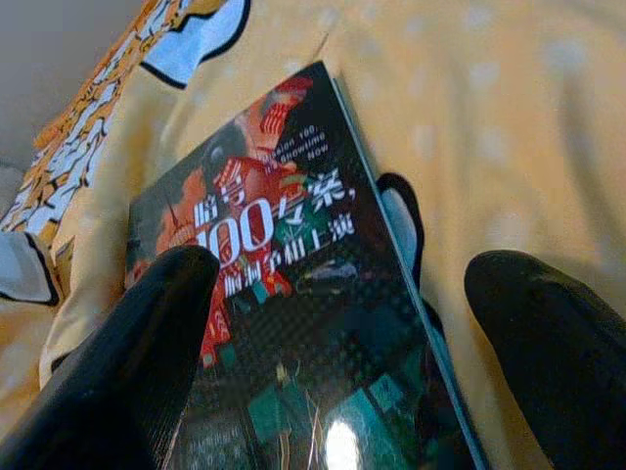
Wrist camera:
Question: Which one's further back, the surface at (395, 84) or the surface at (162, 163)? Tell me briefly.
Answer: Probably the surface at (162, 163).

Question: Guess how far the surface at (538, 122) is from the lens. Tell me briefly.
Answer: Around 4.5 inches.

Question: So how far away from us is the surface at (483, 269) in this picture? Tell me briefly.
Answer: The depth is 3.7 inches.

